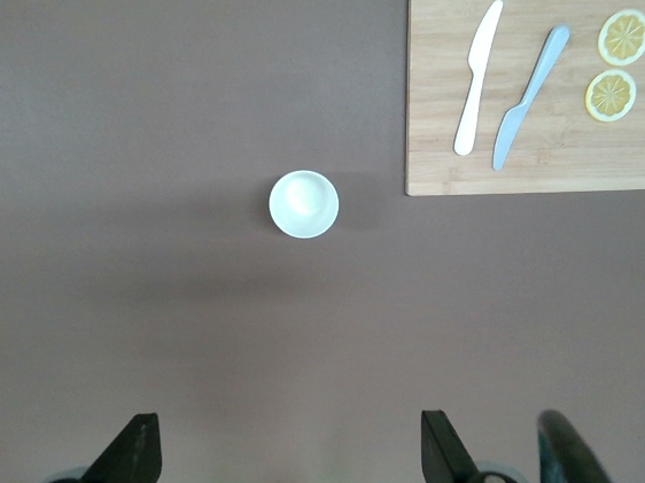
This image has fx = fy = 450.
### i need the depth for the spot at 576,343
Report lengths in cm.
62.3 centimetres.

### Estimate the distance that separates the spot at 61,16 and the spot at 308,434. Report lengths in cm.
63.6 centimetres.

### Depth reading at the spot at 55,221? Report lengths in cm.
57.8 centimetres.

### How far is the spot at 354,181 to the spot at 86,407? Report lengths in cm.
51.0 centimetres.

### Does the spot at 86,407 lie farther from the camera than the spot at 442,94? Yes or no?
Yes.

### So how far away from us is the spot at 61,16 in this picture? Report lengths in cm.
52.3 centimetres.

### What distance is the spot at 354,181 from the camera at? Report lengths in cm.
57.2 centimetres.

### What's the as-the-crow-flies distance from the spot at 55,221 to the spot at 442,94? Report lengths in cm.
51.7 centimetres.

